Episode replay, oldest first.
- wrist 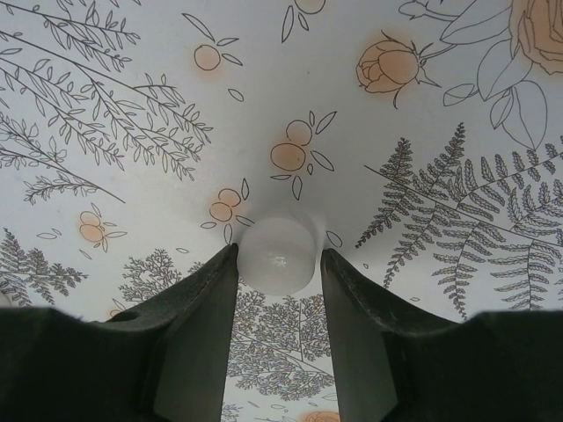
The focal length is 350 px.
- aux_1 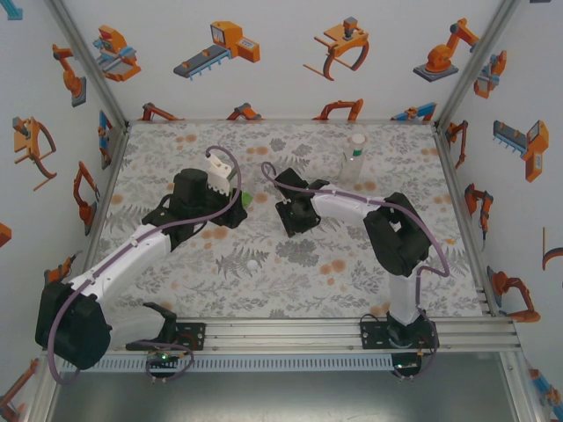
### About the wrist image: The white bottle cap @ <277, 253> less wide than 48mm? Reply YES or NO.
YES

